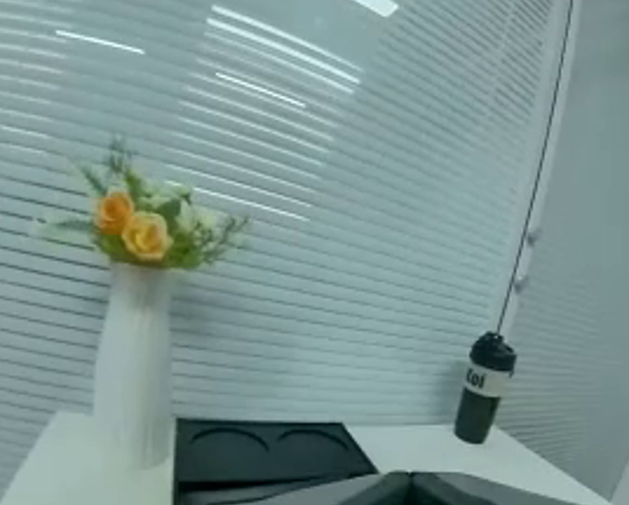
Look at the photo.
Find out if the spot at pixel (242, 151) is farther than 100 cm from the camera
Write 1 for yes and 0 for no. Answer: 0
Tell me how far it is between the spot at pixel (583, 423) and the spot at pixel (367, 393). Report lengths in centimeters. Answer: I get 76.5 cm.
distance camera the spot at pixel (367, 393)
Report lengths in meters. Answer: It's 0.592 m away.
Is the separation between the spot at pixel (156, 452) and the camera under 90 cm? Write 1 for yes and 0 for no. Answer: 1
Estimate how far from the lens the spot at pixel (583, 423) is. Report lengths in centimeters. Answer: Estimated at 77.5 cm.
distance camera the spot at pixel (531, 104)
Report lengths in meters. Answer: Roughly 0.643 m from the viewpoint.
